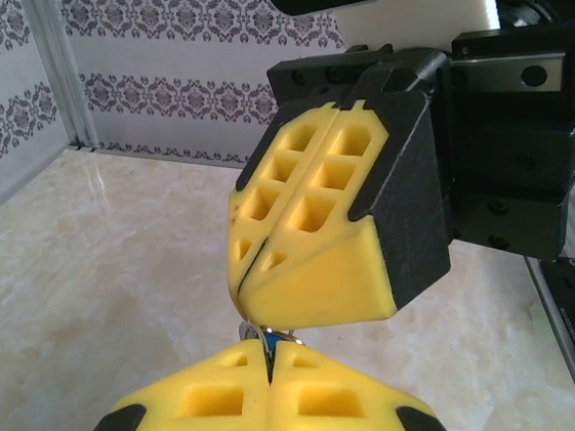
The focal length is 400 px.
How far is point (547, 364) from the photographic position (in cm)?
38.1

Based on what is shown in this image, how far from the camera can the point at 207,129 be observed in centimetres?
71.2

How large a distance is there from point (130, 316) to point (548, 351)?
41.3 centimetres

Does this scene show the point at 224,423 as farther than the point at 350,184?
No

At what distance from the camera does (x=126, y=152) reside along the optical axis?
767mm

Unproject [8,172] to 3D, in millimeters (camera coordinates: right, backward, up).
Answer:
(-440, -610, 68)

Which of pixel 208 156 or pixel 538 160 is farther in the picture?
pixel 208 156

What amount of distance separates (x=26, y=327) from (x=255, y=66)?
47.2 cm

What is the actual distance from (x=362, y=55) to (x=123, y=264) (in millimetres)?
415

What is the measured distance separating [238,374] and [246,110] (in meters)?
0.639

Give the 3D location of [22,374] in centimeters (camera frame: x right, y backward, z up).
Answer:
(-24.5, -35.6, -14.7)

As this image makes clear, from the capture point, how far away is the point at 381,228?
98 millimetres

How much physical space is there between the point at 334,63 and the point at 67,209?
527mm

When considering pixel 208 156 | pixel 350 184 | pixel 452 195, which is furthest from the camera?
pixel 208 156

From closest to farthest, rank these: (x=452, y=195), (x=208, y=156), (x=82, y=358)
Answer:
1. (x=452, y=195)
2. (x=82, y=358)
3. (x=208, y=156)

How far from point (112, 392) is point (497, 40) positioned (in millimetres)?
377

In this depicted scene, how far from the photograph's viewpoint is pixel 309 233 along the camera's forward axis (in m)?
0.100

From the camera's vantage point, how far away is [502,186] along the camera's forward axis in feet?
0.420

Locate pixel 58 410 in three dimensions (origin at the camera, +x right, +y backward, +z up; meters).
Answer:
(-0.196, -0.332, -0.167)

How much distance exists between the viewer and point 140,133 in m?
0.741

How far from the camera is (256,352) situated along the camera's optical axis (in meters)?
0.083

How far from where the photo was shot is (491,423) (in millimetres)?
336

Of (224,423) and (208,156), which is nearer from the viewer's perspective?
(224,423)
